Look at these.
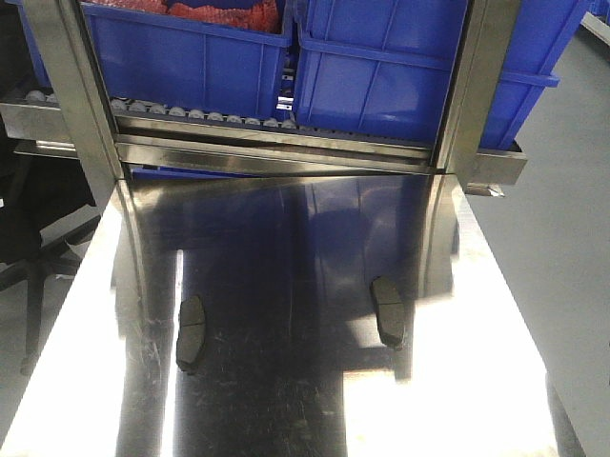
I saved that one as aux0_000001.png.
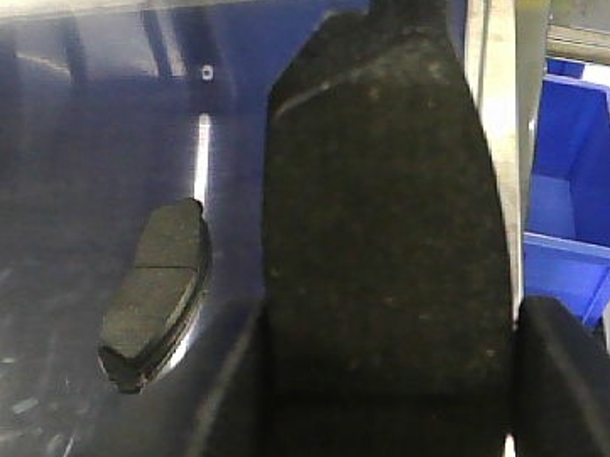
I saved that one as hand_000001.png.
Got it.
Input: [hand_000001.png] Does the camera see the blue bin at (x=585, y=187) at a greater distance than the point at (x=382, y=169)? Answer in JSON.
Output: {"answer": true}
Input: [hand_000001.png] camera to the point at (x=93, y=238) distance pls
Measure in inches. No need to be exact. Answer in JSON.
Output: {"answer_in": 18}
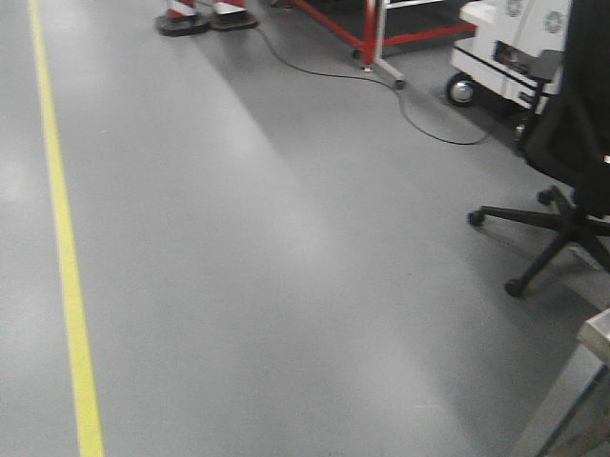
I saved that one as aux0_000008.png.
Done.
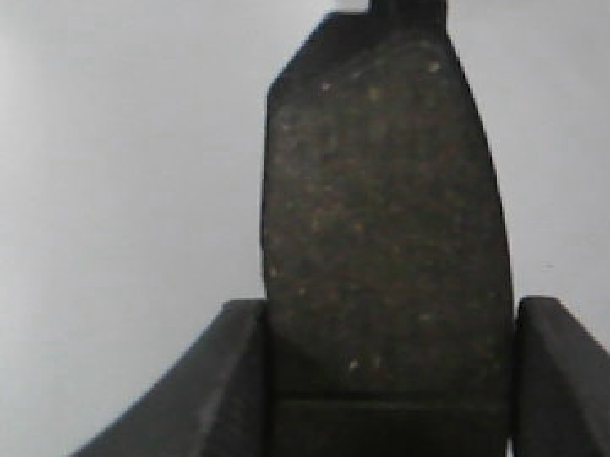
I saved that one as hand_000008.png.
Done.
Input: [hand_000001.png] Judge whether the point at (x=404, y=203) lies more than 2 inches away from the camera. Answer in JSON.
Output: {"answer": true}
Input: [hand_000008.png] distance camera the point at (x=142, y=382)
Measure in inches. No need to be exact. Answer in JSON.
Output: {"answer_in": 53}
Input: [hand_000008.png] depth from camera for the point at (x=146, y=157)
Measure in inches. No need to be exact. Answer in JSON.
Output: {"answer_in": 68}
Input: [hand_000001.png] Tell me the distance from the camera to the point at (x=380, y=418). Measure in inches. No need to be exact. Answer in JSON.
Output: {"answer_in": 5}
